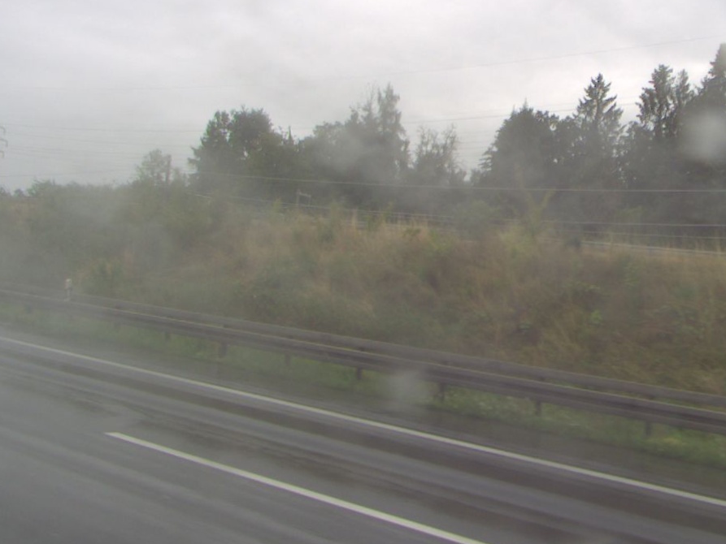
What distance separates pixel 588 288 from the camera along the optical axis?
62.6ft

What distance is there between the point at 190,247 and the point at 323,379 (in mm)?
15993

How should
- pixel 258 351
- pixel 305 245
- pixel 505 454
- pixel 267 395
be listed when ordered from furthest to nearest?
1. pixel 305 245
2. pixel 258 351
3. pixel 267 395
4. pixel 505 454

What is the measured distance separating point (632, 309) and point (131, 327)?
467 inches

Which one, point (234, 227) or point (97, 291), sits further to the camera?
point (234, 227)

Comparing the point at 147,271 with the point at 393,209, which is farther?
the point at 147,271

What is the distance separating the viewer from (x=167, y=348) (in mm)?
18750

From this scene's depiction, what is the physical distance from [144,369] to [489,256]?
11.3 m

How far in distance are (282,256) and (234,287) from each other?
7.85 ft

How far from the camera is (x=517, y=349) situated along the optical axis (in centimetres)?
1783

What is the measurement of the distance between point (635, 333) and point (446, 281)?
639 centimetres

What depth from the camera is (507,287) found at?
20.8 meters

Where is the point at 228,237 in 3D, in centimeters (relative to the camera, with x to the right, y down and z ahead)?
(-440, -106, 2821)

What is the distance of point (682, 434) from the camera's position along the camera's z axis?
38.3 feet

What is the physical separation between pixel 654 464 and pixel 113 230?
86.7ft

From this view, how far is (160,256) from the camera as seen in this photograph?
2980 cm

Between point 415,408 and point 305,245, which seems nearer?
point 415,408

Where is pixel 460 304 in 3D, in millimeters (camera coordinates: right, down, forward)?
(2503, 777, 20531)

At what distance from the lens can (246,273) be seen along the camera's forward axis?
26.6 m

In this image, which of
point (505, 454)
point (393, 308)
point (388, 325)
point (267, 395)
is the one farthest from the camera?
point (393, 308)

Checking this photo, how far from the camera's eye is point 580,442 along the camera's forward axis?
466 inches

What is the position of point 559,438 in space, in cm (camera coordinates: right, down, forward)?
(302, 246, 1198)

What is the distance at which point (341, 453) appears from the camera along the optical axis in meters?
8.46
